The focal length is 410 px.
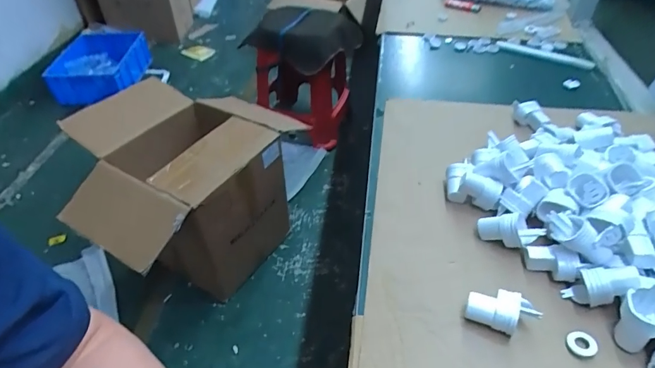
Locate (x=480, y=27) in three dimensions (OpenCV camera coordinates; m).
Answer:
(0.364, -0.373, 0.976)

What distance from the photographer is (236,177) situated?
100.5cm

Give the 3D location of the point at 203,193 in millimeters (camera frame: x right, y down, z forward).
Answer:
(-298, 22, 985)

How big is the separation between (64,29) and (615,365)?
268.1 cm

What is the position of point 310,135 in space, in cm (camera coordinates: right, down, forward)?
(-7.0, -20.1, 169.9)

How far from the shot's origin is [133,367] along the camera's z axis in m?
0.330

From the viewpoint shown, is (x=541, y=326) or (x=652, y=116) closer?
(x=541, y=326)

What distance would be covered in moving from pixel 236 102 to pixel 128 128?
340 millimetres

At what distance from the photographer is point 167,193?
3.247 feet

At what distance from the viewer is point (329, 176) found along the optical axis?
1.599m

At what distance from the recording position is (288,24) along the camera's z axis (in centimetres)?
169.8

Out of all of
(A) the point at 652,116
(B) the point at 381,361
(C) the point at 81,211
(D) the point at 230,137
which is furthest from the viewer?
(D) the point at 230,137

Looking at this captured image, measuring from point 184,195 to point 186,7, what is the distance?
2.010 meters

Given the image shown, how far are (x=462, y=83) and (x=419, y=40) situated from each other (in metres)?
0.129

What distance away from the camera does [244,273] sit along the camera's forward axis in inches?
48.26

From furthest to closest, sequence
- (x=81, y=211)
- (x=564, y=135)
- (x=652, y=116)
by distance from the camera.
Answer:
(x=81, y=211)
(x=652, y=116)
(x=564, y=135)

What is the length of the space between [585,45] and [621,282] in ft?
1.934

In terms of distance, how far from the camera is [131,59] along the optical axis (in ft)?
7.252

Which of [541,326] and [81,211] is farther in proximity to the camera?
[81,211]

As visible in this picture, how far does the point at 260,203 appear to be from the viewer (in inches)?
46.20

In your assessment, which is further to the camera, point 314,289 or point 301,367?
point 314,289

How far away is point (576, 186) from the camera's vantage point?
43.3 centimetres

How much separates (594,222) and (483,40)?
0.529 meters
